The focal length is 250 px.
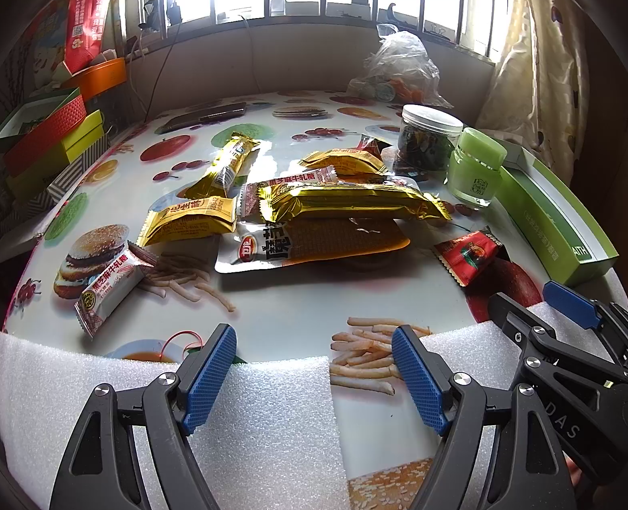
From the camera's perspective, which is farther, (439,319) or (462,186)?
(462,186)

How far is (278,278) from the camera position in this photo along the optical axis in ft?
0.474

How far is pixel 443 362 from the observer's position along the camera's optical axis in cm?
7.8

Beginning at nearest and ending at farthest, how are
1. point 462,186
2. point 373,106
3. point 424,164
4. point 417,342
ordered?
point 417,342 → point 462,186 → point 424,164 → point 373,106

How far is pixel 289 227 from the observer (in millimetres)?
160

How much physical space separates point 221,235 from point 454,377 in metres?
0.154

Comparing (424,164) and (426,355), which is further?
(424,164)

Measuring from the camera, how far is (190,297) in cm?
13.4

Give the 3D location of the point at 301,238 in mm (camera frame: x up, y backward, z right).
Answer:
(11, -156, -8)

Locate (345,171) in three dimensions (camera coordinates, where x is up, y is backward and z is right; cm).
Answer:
(7.5, -21.3, 2.8)

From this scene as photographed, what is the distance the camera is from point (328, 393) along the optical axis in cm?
9.7

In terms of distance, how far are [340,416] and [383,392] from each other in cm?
2.3

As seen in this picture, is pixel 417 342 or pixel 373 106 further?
pixel 373 106

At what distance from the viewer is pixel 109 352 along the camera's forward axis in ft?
0.339

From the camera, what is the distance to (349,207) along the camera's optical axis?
0.157m

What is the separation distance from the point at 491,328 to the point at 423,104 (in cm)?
55.5

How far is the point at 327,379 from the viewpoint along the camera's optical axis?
10.1cm

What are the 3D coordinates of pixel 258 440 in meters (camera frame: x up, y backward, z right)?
(-0.078, -0.080, -0.023)

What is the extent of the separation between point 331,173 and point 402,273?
93 mm

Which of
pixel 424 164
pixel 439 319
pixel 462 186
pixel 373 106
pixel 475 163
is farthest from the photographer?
pixel 373 106

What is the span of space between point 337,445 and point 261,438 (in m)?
0.032

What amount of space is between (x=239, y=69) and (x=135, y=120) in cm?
31.2

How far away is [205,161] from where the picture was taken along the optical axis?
250mm
